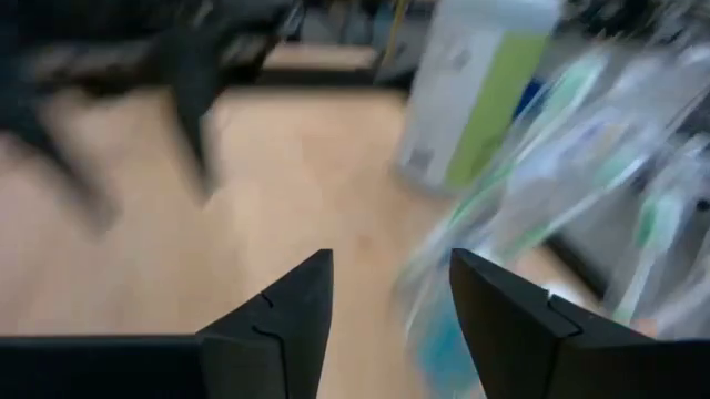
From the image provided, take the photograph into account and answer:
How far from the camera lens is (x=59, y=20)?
147mm

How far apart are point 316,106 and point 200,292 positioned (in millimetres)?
339

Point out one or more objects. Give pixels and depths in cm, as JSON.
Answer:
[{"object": "station", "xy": [554, 166], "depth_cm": 21.6}]

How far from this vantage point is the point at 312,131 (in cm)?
47.3

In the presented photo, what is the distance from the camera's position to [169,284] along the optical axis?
0.876 ft

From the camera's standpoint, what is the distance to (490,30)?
0.964 feet

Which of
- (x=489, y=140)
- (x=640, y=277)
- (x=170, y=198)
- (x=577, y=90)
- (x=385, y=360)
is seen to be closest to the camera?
(x=640, y=277)

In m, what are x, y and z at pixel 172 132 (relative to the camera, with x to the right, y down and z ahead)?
(-0.214, -0.081, 0.414)

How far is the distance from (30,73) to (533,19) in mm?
325

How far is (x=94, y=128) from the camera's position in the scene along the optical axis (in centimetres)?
39.6

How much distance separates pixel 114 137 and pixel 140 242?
0.166 meters

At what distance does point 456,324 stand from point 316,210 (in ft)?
0.608

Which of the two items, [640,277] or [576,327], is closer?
[576,327]

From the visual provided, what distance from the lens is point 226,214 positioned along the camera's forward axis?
0.333 meters

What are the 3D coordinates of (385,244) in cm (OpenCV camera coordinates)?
(2.8, 4.0, 33.9)

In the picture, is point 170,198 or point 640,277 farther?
point 170,198

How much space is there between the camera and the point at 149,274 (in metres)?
0.270

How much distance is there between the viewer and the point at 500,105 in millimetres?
340
